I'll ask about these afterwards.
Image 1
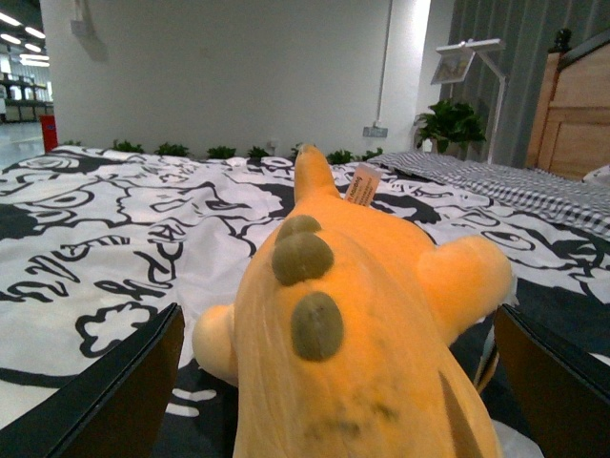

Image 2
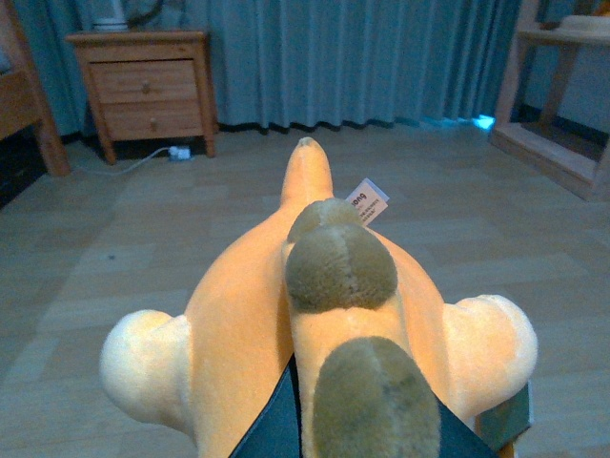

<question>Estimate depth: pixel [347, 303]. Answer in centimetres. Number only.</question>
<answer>7.5</answer>
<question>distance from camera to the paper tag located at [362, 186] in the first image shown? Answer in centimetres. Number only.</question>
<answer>30.3</answer>
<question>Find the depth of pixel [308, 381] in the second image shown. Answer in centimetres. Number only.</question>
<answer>7.0</answer>
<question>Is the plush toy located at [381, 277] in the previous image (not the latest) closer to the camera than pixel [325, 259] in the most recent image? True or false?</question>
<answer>False</answer>
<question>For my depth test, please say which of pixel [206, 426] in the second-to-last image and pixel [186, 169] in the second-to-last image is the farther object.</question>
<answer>pixel [186, 169] in the second-to-last image</answer>
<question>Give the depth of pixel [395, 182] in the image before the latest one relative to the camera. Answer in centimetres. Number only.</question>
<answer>109.8</answer>
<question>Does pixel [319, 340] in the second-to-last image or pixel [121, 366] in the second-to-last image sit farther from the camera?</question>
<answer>pixel [319, 340] in the second-to-last image</answer>
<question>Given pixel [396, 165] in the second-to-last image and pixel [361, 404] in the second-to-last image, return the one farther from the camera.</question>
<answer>pixel [396, 165] in the second-to-last image</answer>
